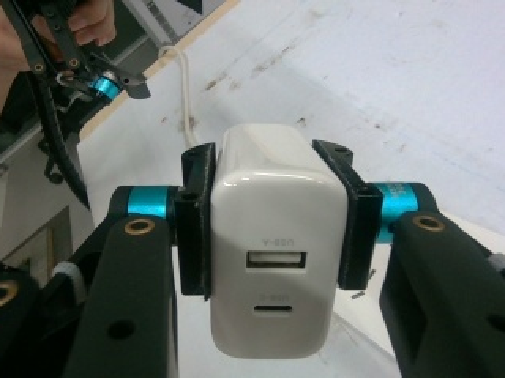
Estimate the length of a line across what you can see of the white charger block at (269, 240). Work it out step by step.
Real size ≈ 3.2 cm
Endpoints: (211, 240), (340, 242)
Size in the image = √((340 − 211)² + (242 − 240)²) = 129 px
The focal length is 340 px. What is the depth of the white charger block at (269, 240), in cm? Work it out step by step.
Distance from the camera = focal length × real size / size in the image = 340 × 3.2 / 129 = 8.4 cm
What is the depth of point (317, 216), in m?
0.08
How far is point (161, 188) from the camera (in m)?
0.10
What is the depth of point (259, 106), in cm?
38.4
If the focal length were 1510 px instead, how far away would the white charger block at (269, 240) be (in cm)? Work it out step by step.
Distance from the camera = focal length × real size / size in the image = 1510 × 3.2 / 129 = 37.5 cm
